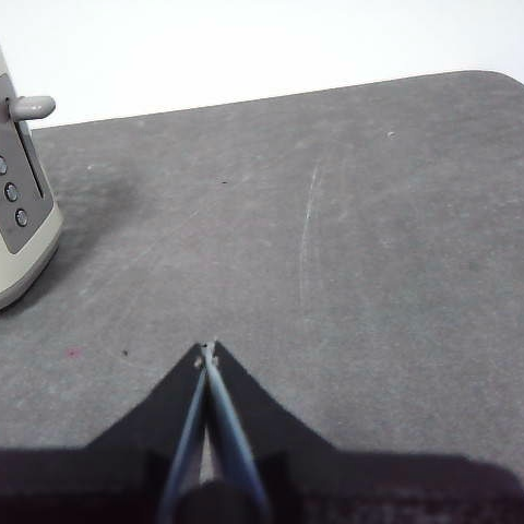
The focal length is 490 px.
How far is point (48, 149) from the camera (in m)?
0.695
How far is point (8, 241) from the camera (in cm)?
35.2
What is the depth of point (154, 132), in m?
0.687
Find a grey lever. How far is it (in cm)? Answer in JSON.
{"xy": [27, 108], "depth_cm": 35.2}
